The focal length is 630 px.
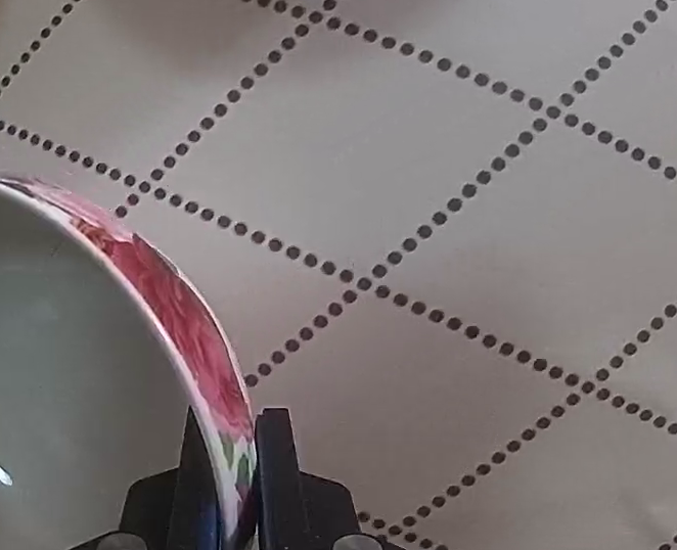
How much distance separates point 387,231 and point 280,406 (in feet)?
0.162

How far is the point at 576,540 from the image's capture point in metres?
0.145

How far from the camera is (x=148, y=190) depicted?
15.0 centimetres

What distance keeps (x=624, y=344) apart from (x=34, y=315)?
139 mm

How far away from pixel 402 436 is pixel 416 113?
2.96 inches

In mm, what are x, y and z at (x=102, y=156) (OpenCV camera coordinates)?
(-59, -30, 151)

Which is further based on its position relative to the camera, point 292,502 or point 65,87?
point 65,87

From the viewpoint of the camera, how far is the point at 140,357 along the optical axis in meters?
0.136

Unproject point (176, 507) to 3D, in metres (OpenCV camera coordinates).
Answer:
(-0.022, 0.033, 0.084)

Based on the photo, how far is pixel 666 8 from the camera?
12.8 centimetres

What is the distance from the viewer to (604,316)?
0.455ft

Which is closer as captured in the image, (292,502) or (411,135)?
(292,502)

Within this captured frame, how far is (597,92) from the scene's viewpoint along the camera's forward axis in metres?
0.133

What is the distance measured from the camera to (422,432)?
14.8cm

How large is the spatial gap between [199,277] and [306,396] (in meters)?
0.039

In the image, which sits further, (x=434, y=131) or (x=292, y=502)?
(x=434, y=131)

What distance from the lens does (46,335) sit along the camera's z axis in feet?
0.450

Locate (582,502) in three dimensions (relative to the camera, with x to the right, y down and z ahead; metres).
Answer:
(0.063, 0.056, 0.144)

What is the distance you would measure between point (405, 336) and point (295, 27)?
0.077 metres

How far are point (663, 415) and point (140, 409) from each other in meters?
0.126

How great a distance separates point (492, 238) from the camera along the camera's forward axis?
14.1 cm
